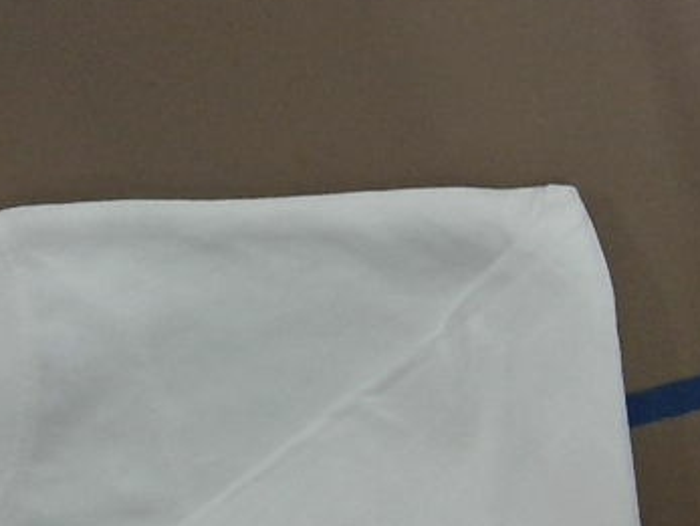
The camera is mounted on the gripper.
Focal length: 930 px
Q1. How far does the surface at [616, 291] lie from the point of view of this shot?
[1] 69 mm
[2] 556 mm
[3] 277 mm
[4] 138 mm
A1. 3

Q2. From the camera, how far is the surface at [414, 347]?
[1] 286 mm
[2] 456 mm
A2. 1

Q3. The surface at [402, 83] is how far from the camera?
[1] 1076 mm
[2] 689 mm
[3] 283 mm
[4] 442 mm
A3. 3

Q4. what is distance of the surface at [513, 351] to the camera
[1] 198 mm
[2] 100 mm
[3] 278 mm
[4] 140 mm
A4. 3

